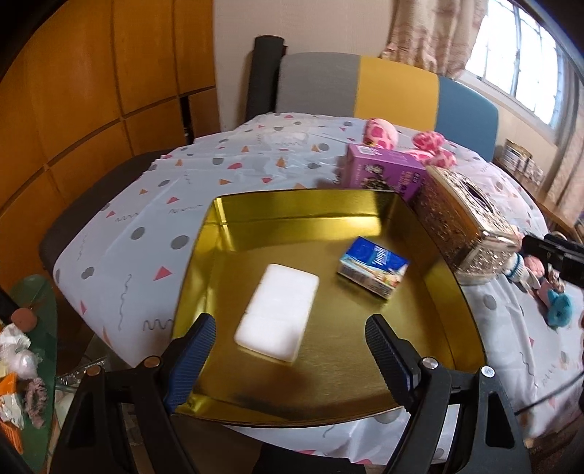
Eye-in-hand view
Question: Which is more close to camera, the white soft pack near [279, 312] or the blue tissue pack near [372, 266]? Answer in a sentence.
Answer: From the camera's viewpoint, the closer of the white soft pack near [279, 312] and the blue tissue pack near [372, 266] is the white soft pack.

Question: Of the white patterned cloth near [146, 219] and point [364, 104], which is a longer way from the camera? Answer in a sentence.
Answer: Of the white patterned cloth near [146, 219] and point [364, 104], the one with the larger depth is point [364, 104].

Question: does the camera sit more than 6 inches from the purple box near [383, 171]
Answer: yep

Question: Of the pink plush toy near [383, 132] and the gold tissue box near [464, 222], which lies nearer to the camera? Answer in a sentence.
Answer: In this photo, of the pink plush toy near [383, 132] and the gold tissue box near [464, 222], the one closer to the camera is the gold tissue box.

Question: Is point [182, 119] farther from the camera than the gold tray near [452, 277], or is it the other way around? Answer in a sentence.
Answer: Of point [182, 119] and the gold tray near [452, 277], the one farther from the camera is point [182, 119].

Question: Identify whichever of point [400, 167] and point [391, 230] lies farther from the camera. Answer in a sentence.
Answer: Comparing point [391, 230] and point [400, 167], the more distant object is point [391, 230].

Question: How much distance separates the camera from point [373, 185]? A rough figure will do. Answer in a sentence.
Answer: The estimated depth of point [373, 185] from the camera is 12 inches.

